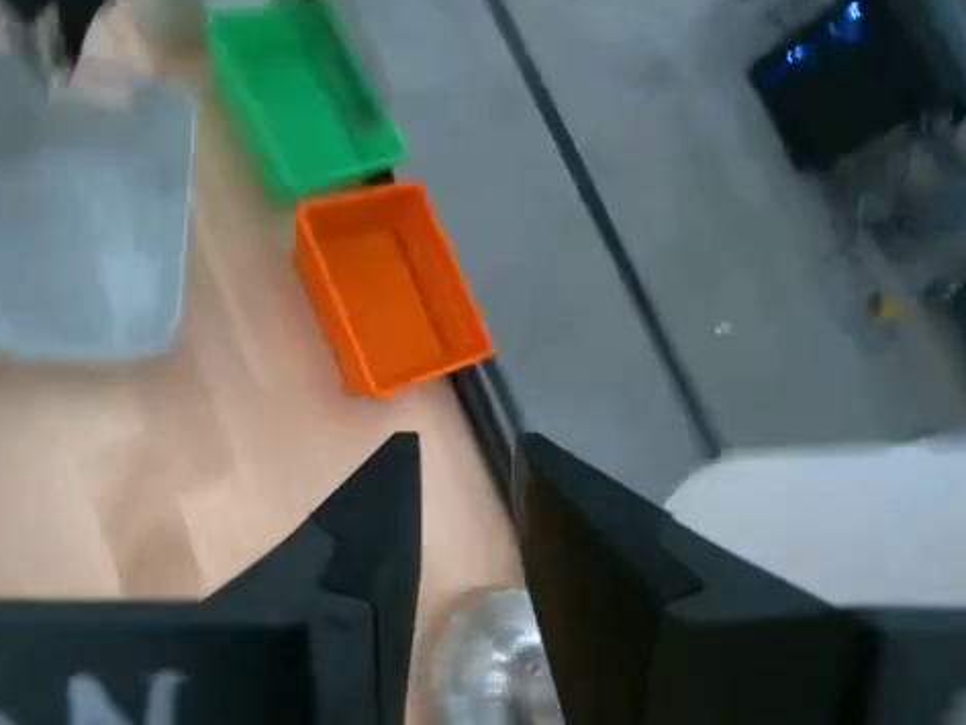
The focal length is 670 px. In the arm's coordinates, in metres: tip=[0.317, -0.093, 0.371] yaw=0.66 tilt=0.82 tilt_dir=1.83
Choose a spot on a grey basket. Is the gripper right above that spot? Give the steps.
Grey basket: at (56, 284)
Going straight down, the gripper lands at: (185, 583)
Gap right in the picture ≈ -0.112 m
Gap up in the picture ≈ 0.192 m
Picture right, in the arm's axes = (cos(yaw), sin(yaw)) = (cos(0.66), sin(0.66)) = (0.790, 0.613)
Picture up, in the arm's axes = (-sin(yaw), cos(yaw)) = (-0.613, 0.790)
Move = gap right × picture right + gap up × picture up = -0.112 × (0.790, 0.613) + 0.192 × (-0.613, 0.790) = (-0.206, 0.083) m
Goal = tip + move = (0.317, -0.093) + (-0.206, 0.083) = (0.111, -0.010) m
Distance to move = √((-0.206)² + 0.083²) = 0.222 m
Lined up (within 0.02 m)? 0.222 ≥ 0.02, so no
